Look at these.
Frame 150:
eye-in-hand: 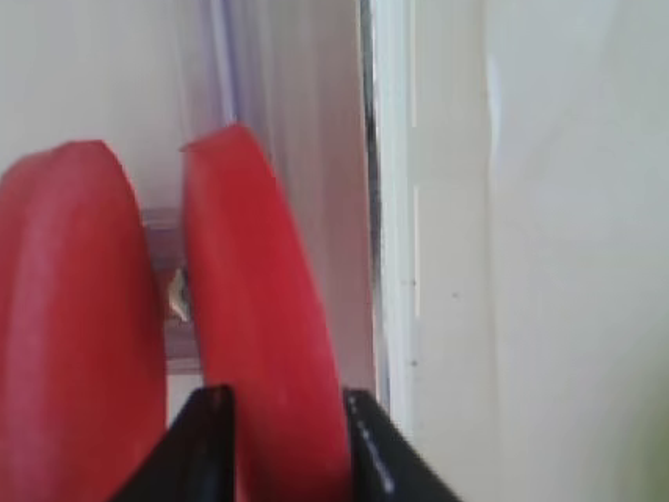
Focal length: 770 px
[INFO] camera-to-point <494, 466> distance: 0.190 m
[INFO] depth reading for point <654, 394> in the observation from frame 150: 0.183 m
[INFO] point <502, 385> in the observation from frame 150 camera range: 0.181 m
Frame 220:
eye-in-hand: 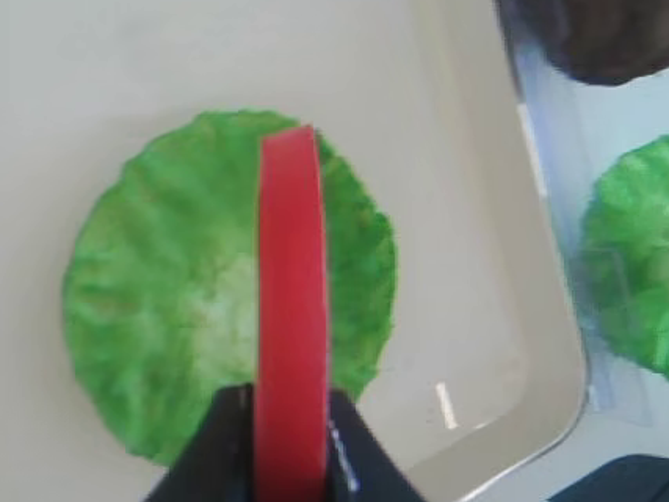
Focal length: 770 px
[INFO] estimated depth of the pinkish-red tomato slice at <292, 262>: 0.093 m
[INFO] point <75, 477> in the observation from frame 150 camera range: 0.097 m
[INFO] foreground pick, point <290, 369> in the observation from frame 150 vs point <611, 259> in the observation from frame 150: Point <290, 369> in the observation from frame 150
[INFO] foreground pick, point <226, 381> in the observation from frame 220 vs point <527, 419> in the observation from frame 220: Point <226, 381> in the observation from frame 220
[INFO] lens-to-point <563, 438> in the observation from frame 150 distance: 0.187 m
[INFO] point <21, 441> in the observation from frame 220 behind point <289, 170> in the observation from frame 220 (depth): 0.148 m
